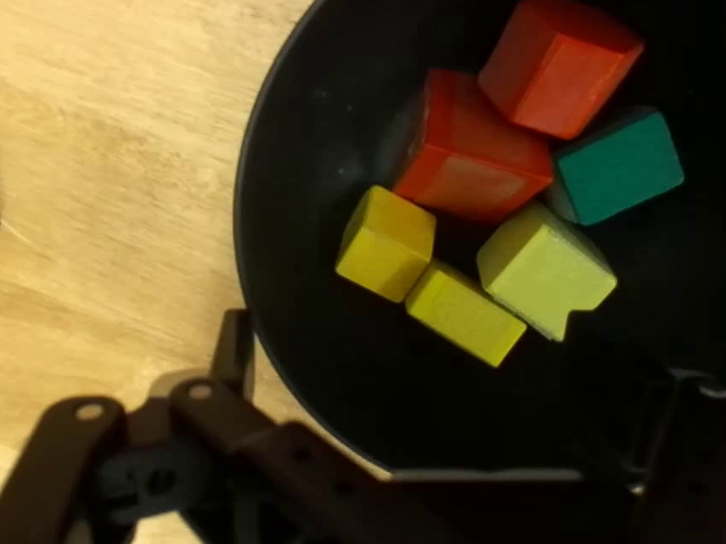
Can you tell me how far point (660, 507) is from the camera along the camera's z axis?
0.274 feet

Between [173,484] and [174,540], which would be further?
[174,540]

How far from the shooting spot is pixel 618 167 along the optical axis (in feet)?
0.624

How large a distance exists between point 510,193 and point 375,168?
0.048m

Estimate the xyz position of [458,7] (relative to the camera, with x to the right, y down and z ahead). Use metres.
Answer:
(0.028, -0.080, 0.194)

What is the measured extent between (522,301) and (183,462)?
0.389ft

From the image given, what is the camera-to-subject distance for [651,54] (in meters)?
0.198

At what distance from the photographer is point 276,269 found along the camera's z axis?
0.582 feet

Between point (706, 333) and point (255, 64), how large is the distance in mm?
171

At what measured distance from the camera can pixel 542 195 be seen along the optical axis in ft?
0.677

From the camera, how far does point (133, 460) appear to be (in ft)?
0.344

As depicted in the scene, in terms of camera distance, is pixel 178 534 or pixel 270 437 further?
pixel 178 534

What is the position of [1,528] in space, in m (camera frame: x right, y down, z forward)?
(-0.048, 0.034, 0.077)

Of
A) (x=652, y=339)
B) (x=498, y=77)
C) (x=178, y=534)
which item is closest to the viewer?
(x=498, y=77)

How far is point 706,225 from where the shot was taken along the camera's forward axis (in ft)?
0.676

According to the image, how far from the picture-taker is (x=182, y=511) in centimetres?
11.4

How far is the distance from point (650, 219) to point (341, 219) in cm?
10.2

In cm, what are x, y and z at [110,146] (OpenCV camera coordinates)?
(-9.3, -4.7, 22.3)

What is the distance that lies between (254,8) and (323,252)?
8.7 centimetres

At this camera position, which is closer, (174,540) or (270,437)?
(270,437)

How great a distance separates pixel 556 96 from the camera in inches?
7.01

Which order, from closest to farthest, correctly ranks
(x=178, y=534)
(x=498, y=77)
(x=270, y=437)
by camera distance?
(x=270, y=437) < (x=498, y=77) < (x=178, y=534)

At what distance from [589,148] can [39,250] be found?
19.9cm
